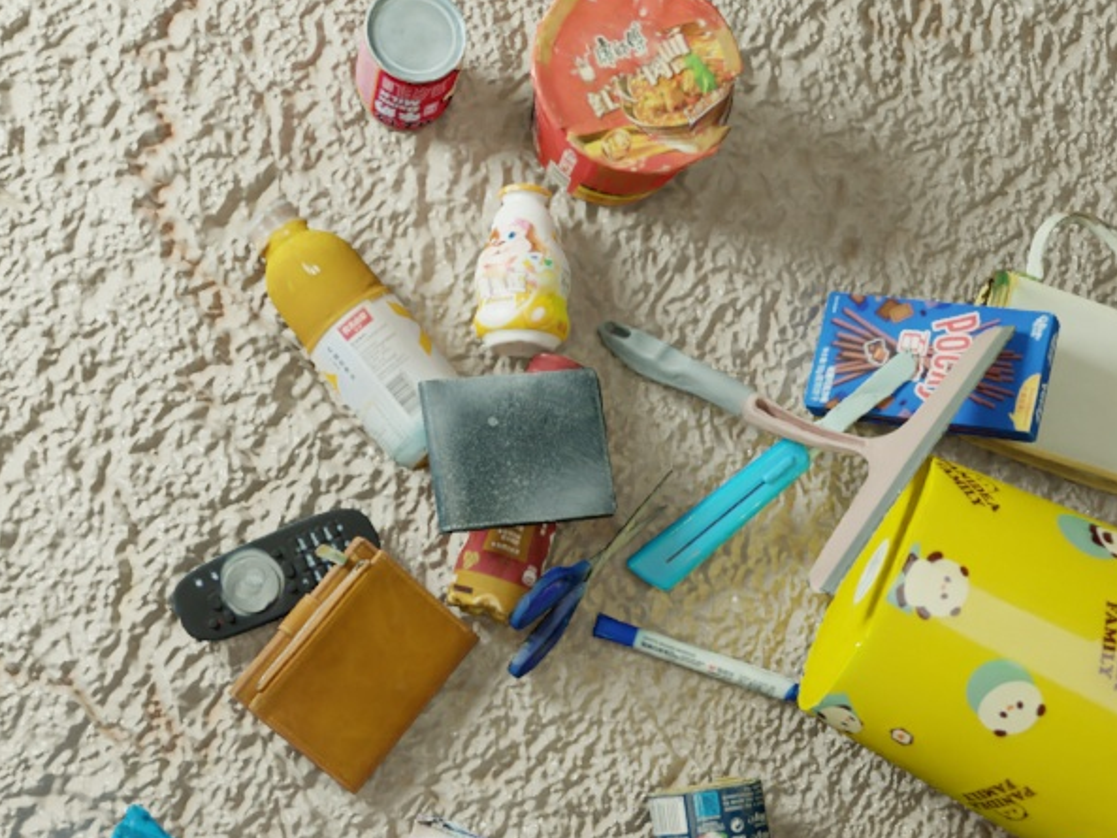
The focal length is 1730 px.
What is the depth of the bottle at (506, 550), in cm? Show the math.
Opposite edges: (573, 358), (473, 618)
Physical size across the view ≈ 18.0 cm
Size in the image = √((573 − 473)² + (618 − 358)²) = 279 px
Distance from the camera = focal length × physical size / size in the image = 1730 × 18.0 / 279 = 111.6 cm
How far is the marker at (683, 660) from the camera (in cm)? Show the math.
Opposite edges: (593, 623), (797, 694)
Physical size across the view ≈ 14.3 cm
Size in the image = √((797 − 593)² + (694 − 623)²) = 216 px
Distance from the camera = focal length × physical size / size in the image = 1730 × 14.3 / 216 = 114.5 cm
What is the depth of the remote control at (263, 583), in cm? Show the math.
Opposite edges: (177, 619), (376, 528)
Physical size across the view ≈ 13.9 cm
Size in the image = √((376 − 177)² + (619 − 528)²) = 219 px
Distance from the camera = focal length × physical size / size in the image = 1730 × 13.9 / 219 = 109.8 cm
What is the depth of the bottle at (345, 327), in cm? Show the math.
Opposite edges: (263, 245), (426, 458)
Physical size across the view ≈ 17.2 cm
Size in the image = √((426 − 263)² + (458 − 245)²) = 268 px
Distance from the camera = focal length × physical size / size in the image = 1730 × 17.2 / 268 = 111.0 cm
